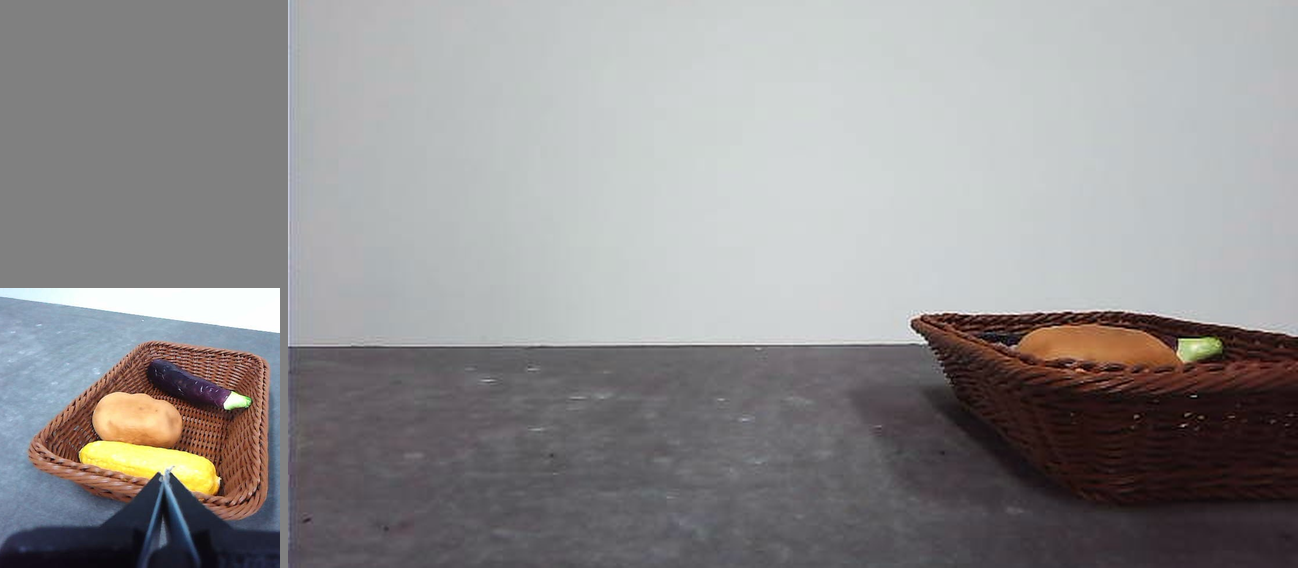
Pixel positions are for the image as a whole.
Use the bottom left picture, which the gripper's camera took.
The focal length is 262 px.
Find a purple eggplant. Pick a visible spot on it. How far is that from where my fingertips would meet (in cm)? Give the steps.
Where the fingertips would meet: at (167, 477), depth: about 13.4 cm
Purple eggplant: at (189, 385), depth: about 33.9 cm
Ahead = object depth - fingertip depth = 33.9 - 13.4 = 20.5 cm
Right of the fingertips: about 2.8 cm
Down from the fingertips: about -8.0 cm
Distance = sqrt(ahead^2 + right^2 + down^2) = sqrt(20.5^2 + 2.8^2 + (-8.0)^2) = 22.2 cm
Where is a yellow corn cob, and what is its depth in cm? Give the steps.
Position in the image: (151, 463)
Edges: (85, 445), (220, 479)
Size in the image = sqrt((220 - 85)^2 + (479 - 445)^2) = 139 px
True size: about 12.5 cm
Distance from the camera = focal length * true size / size in the image = 262 * 12.5 / 139 = 23.6 cm
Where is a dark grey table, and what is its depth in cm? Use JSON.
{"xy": [28, 375], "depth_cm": 43.5}
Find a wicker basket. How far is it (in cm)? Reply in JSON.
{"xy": [250, 434], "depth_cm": 24.6}
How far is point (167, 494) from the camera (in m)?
0.111
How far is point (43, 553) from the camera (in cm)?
5.3
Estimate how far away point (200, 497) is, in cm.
17.5
